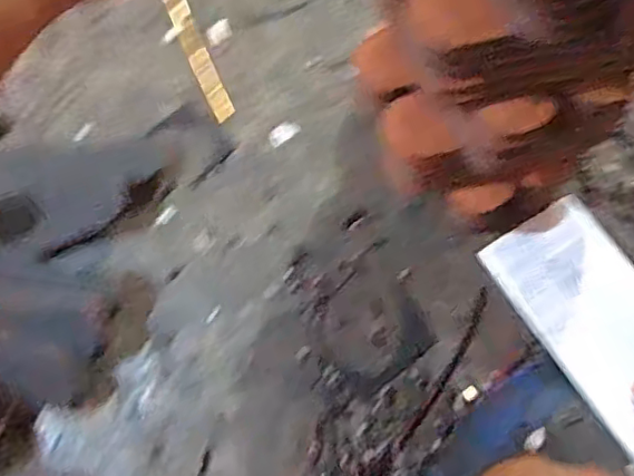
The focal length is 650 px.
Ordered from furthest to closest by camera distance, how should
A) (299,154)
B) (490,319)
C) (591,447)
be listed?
(299,154)
(490,319)
(591,447)

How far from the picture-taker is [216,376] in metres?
0.71

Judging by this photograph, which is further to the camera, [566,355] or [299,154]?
[299,154]

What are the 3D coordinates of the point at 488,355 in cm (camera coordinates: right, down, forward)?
(17.7, 11.8, 67.8)

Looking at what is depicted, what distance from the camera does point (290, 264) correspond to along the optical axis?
73.6 cm

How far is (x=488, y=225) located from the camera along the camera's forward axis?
26.40 inches

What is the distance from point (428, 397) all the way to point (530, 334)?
4.82 inches

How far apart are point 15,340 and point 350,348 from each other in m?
0.34

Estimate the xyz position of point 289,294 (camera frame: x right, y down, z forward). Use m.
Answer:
(-0.028, 0.058, 0.727)

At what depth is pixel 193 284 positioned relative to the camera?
0.74 m

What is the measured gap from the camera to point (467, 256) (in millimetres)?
690

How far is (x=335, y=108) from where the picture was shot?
763mm

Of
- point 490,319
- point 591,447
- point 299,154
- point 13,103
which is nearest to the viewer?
point 591,447

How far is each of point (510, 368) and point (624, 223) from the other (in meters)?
0.20

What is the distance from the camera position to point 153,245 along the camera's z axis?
76.0 cm

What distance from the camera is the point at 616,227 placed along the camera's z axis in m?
0.69

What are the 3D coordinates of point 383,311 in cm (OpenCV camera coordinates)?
(7.2, 7.5, 69.9)

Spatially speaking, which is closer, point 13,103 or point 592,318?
point 592,318

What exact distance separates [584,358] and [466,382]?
0.12 meters

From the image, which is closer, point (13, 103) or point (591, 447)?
point (591, 447)

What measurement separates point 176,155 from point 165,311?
18.8 centimetres

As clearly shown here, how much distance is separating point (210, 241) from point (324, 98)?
8.39 inches

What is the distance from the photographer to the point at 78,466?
702mm
